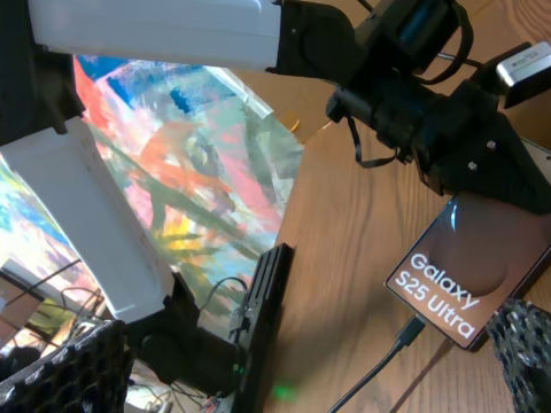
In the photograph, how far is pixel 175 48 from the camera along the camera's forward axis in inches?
10.78

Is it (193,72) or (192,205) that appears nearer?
(193,72)

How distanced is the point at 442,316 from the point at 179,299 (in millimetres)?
268

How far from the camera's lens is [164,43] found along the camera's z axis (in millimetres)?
271

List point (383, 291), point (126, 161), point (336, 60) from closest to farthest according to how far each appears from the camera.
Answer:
1. point (336, 60)
2. point (383, 291)
3. point (126, 161)

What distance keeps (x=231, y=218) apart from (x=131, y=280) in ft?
2.667

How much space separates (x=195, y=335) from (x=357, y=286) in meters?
0.187

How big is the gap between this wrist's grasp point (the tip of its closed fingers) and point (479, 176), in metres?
0.231

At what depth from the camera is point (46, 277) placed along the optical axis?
1583 mm

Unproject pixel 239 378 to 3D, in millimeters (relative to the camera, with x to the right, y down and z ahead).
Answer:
(-41, 200, 436)

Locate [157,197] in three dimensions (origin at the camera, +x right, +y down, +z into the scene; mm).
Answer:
(-369, -27, 1197)

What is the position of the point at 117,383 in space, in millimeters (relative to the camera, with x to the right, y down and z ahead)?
(-38, 43, 92)

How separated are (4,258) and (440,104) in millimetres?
1981

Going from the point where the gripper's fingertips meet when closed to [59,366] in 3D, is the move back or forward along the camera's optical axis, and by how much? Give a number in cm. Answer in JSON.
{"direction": "back", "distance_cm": 2.1}

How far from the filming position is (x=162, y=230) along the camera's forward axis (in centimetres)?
131.0

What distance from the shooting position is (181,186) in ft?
3.705

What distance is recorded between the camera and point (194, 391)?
17.35 inches

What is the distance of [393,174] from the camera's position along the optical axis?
49.8 cm

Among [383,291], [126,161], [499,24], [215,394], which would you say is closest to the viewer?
[383,291]

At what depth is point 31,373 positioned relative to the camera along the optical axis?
7.2 centimetres

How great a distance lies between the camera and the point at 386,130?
0.301 meters

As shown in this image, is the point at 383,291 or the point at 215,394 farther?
the point at 215,394

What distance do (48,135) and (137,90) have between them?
70.2 cm

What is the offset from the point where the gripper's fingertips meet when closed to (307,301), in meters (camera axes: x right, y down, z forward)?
(0.036, 0.087, 0.382)

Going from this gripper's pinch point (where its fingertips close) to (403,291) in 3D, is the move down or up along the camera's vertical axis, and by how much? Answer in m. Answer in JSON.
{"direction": "down", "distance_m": 0.034}

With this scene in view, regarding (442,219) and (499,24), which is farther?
(499,24)

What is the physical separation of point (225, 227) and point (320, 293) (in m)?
0.777
